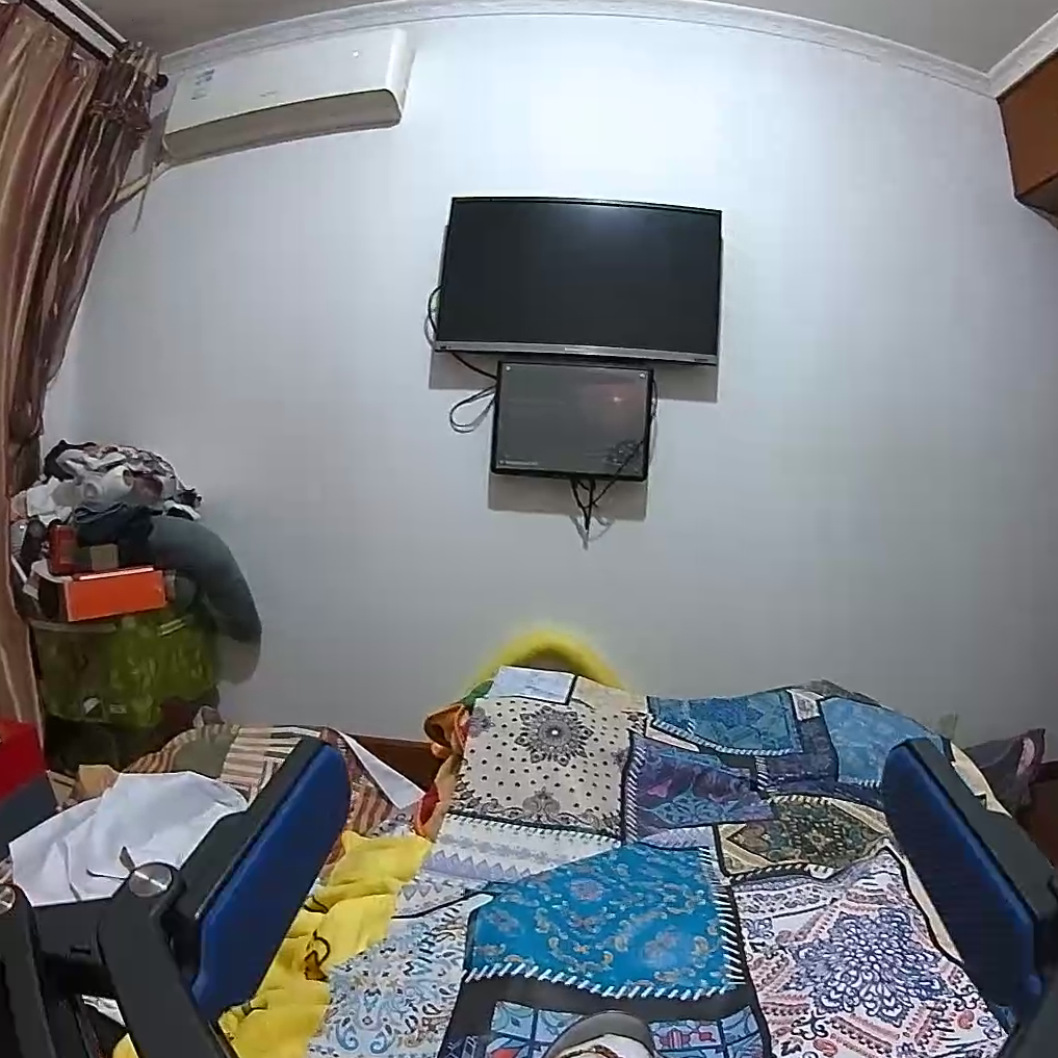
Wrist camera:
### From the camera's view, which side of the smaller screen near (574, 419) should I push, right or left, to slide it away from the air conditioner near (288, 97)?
Left.

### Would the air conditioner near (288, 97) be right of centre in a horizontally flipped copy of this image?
Yes.

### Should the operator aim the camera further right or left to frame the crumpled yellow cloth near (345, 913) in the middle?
Left.

